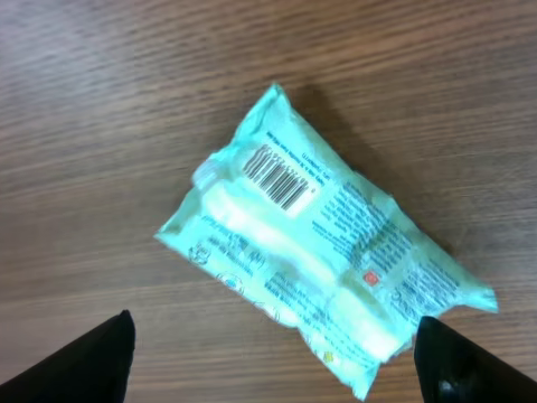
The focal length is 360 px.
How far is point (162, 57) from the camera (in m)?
0.147
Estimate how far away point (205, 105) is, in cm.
15.3
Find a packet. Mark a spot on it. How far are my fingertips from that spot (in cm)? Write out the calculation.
Where the fingertips would meet: pixel (273, 333), depth ≈ 9.5 cm
Packet: pixel (285, 224), depth ≈ 13.8 cm
Ahead = object depth − fingertip depth = 13.8 − 9.5 = 4.3 cm
Right of the fingertips ≈ 0.5 cm
Down from the fingertips ≈ -2.6 cm
Total distance = √(ahead² + right² + down²) = √(4.3² + 0.5² + (-2.6)²) = 5.0 cm
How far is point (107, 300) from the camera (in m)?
0.202
